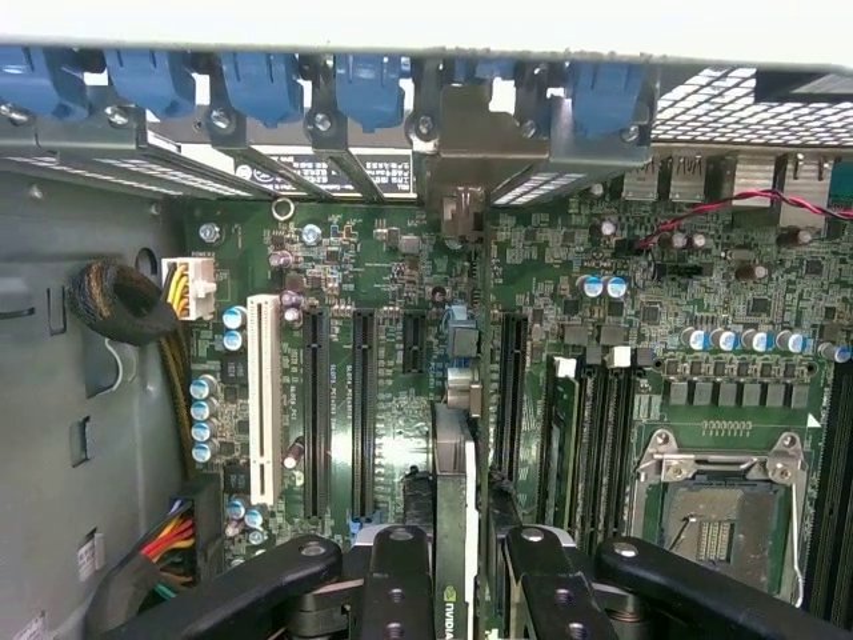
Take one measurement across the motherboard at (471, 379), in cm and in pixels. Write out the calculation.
Actual span ≈ 27.3 cm
Endpoints: (192, 362), (828, 403)
Span in pixels = √((828 - 192)² + (403 - 362)²) = 637 px
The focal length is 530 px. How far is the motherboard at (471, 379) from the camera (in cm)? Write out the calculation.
Depth = focal length · actual span / span in pixels = 530 · 27.3 / 637 = 22.7 cm
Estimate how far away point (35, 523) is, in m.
0.15
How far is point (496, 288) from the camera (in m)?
0.22
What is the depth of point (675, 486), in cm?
22.7
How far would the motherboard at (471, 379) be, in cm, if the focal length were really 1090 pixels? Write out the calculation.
Depth = focal length · actual span / span in pixels = 1090 · 27.3 / 637 = 46.7 cm
